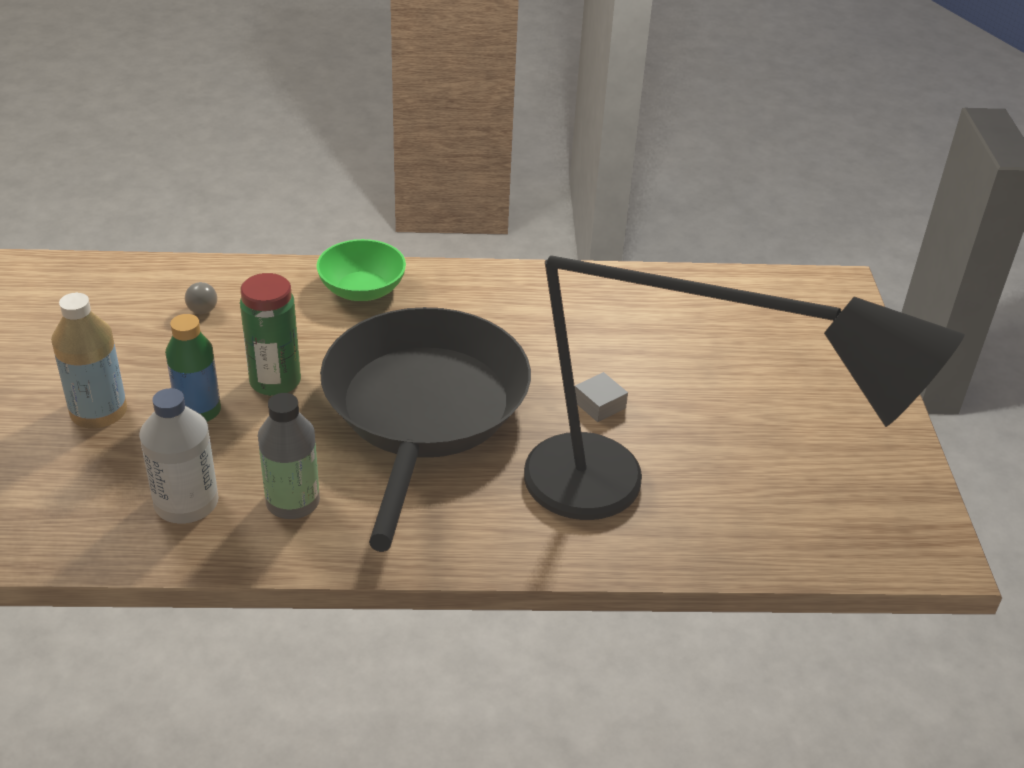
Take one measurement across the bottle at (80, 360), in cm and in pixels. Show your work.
Actual size ≈ 6.2 cm
Endpoints: (58, 366), (116, 353)
Size in the image = √((116 - 58)² + (366 - 353)²) = 59 px
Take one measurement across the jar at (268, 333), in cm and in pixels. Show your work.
Actual size ≈ 5.7 cm
Endpoints: (244, 336), (296, 331)
Size in the image = √((296 - 244)² + (336 - 331)²) = 52 px
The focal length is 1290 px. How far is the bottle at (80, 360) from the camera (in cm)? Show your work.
Distance = focal length × actual size / size in the image = 1290 × 6.2 / 59 = 135.6 cm
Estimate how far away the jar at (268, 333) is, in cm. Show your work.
Distance = focal length × actual size / size in the image = 1290 × 5.7 / 52 = 141.4 cm
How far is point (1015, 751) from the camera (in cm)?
211.8
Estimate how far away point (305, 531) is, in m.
1.334
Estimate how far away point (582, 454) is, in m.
1.382
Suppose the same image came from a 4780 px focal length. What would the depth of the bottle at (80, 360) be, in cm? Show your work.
Distance = focal length × actual size / size in the image = 4780 × 6.2 / 59 = 502.3 cm
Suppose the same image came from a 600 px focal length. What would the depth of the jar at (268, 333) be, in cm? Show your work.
Distance = focal length × actual size / size in the image = 600 × 5.7 / 52 = 65.8 cm
